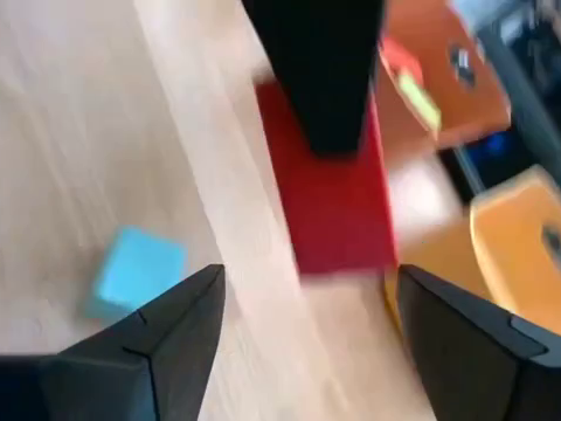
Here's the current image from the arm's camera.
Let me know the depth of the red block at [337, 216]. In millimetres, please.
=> Measured from the camera, the red block at [337, 216] is 105 millimetres away.
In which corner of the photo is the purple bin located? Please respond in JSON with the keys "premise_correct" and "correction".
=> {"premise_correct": false, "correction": "No purple bin is visible; the bins at the right side are orange and yellow-orange."}
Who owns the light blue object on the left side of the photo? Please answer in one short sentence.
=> The photo does not show who owns it, so I cannot tell.
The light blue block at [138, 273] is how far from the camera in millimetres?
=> Relative to the camera, the light blue block at [138, 273] sits at a depth of 144 millimetres.
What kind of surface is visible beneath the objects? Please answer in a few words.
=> A light wood-look surface.
